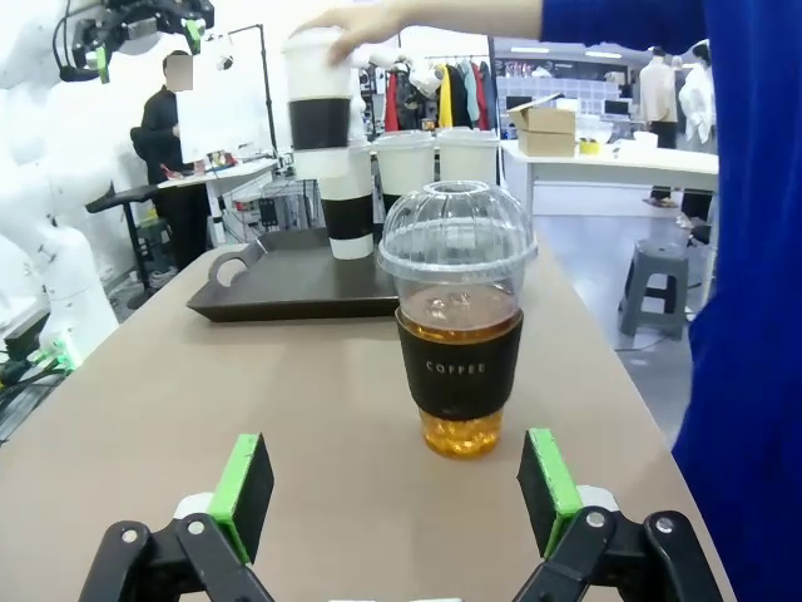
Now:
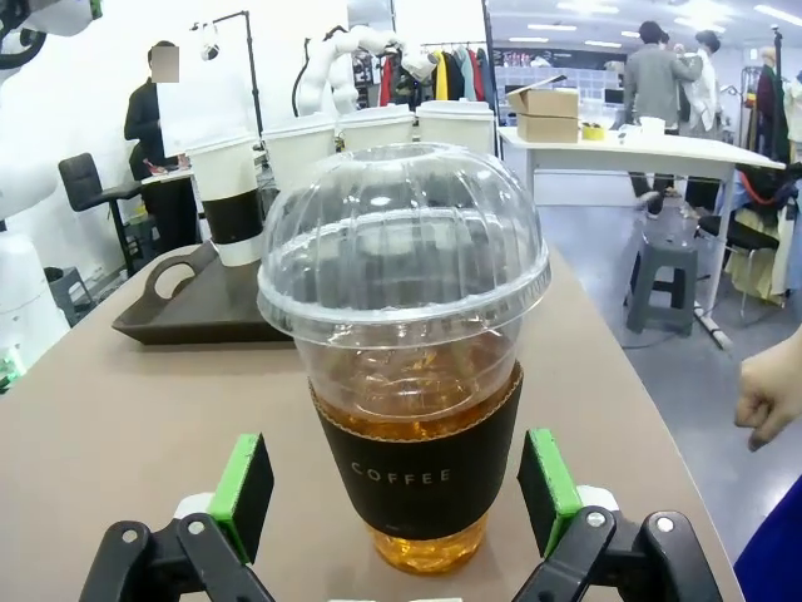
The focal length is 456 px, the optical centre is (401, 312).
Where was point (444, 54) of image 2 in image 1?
[448, 67]
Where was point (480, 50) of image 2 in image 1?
[483, 63]
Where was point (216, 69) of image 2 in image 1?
[230, 79]
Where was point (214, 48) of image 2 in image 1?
[229, 58]
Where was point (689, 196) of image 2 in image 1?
[685, 206]
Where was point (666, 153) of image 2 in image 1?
[658, 167]
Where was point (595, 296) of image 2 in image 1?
[591, 302]
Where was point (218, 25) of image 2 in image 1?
[233, 37]
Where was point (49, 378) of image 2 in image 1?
[125, 349]
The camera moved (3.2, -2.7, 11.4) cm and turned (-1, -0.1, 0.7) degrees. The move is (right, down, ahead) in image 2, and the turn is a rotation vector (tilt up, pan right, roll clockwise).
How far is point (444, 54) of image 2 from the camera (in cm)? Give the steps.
Match in image 1: (448, 67)
Lens distortion: too large to triangulate
Estimated depth ≈ 338.1 cm
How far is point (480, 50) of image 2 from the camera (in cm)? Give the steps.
Match in image 1: (483, 63)
Lens distortion: too large to triangulate
Estimated depth ≈ 385.0 cm
